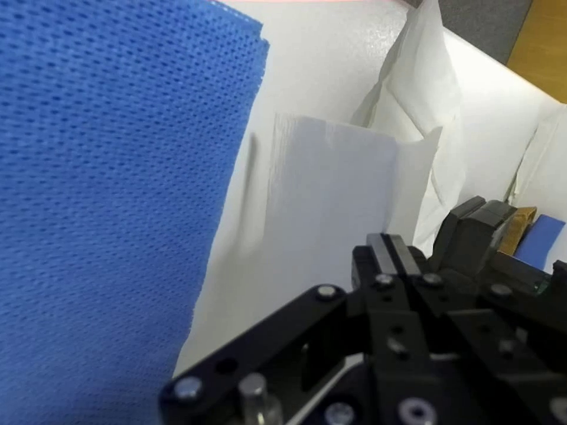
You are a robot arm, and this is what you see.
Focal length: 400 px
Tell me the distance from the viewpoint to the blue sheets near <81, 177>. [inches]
6.0 inches
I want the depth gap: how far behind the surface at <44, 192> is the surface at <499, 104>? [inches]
17.9 inches
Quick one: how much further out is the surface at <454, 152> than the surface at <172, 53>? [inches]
13.6 inches
